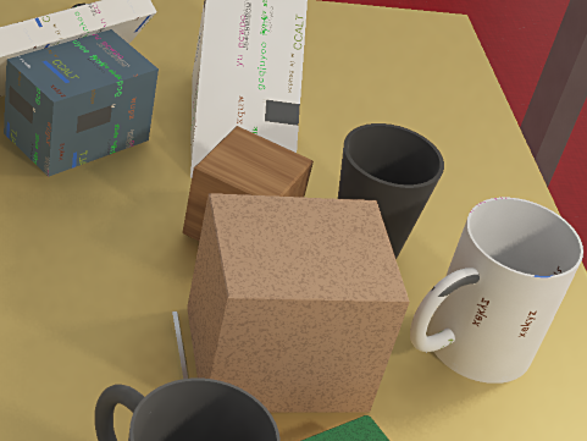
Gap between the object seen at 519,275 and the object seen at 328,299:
2 centimeters
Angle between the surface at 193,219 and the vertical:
0 degrees
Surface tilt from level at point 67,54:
0 degrees
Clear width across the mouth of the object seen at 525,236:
7 centimeters
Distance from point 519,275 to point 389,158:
17 centimeters
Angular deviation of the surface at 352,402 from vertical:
0 degrees
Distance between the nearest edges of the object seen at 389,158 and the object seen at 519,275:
4 centimeters
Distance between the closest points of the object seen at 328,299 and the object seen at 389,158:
4 centimeters
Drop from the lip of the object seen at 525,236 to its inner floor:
9 centimeters
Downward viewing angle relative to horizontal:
39 degrees
